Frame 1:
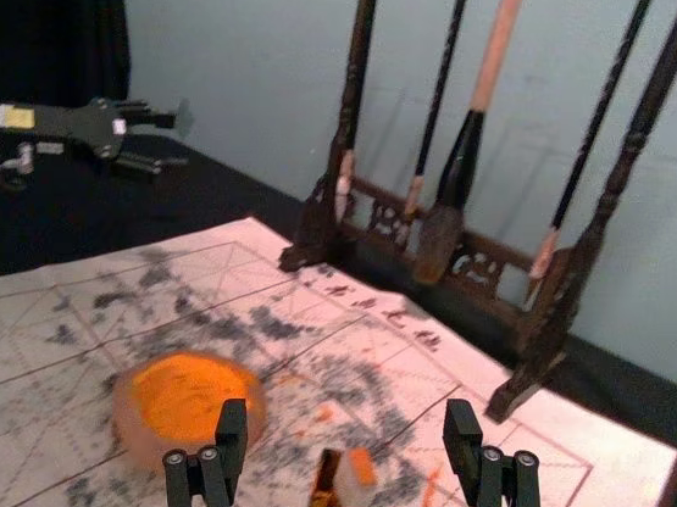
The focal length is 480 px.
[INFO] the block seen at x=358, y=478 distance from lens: 19.7 centimetres
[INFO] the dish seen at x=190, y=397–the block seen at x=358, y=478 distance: 15.1 centimetres
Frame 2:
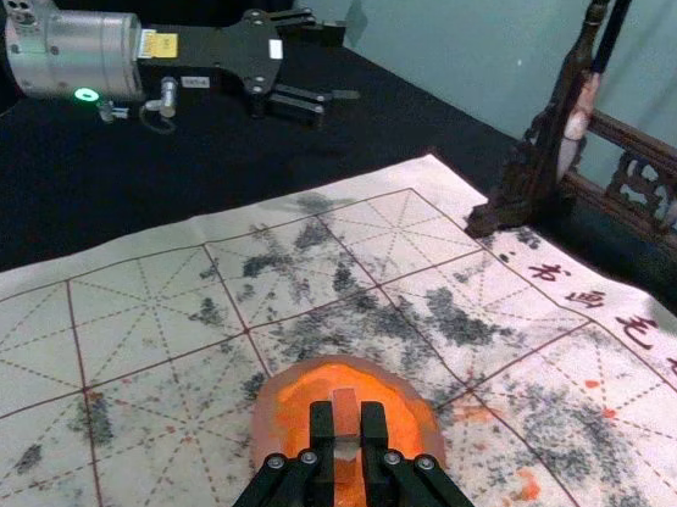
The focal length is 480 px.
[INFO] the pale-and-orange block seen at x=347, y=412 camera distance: 15.5 centimetres
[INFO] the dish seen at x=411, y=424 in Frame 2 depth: 23.8 centimetres
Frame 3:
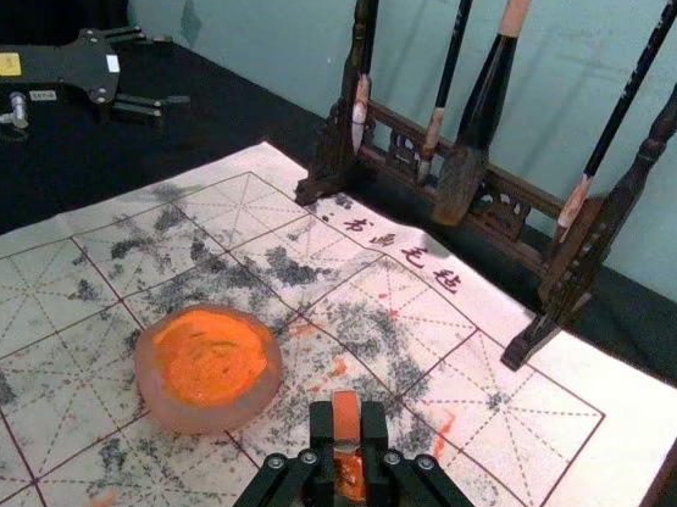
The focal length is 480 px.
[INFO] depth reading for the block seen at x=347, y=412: 15.4 centimetres
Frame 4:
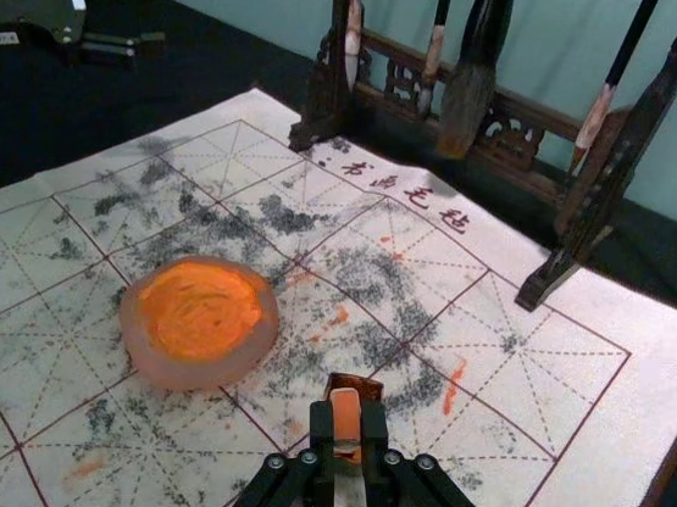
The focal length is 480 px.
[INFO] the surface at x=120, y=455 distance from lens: 24.0 centimetres
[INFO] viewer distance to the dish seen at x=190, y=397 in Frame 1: 30.6 centimetres
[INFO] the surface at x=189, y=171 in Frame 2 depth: 45.7 centimetres
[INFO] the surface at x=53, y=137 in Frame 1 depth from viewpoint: 38.4 centimetres
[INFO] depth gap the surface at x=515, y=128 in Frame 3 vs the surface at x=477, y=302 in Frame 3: 7.2 centimetres
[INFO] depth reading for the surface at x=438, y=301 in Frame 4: 32.1 centimetres
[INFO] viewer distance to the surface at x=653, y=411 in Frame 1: 37.7 centimetres
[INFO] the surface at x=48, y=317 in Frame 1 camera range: 37.3 centimetres
